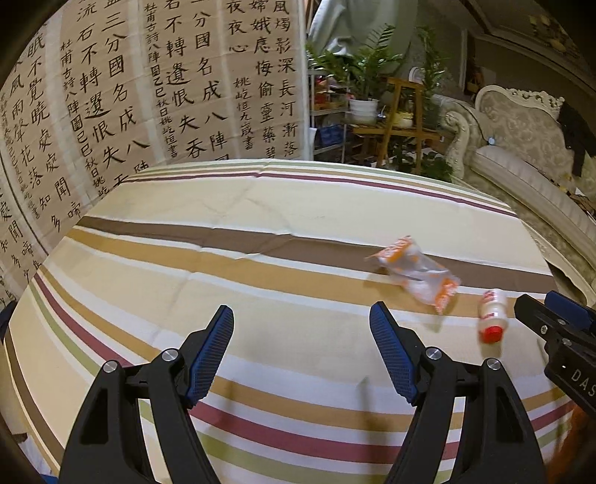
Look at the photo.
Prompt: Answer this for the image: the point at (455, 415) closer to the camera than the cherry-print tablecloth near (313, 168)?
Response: I don't see any cherry-print tablecloth in this image.

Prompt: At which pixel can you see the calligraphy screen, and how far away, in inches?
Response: (149, 93), 19.0 inches

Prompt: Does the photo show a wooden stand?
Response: Yes

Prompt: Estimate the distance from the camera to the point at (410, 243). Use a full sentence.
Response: Relative to the camera, the point at (410, 243) sits at a depth of 7.1 inches.

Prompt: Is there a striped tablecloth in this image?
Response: Yes

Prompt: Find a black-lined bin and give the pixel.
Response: I can't tell, because I don't see any black-lined bin.

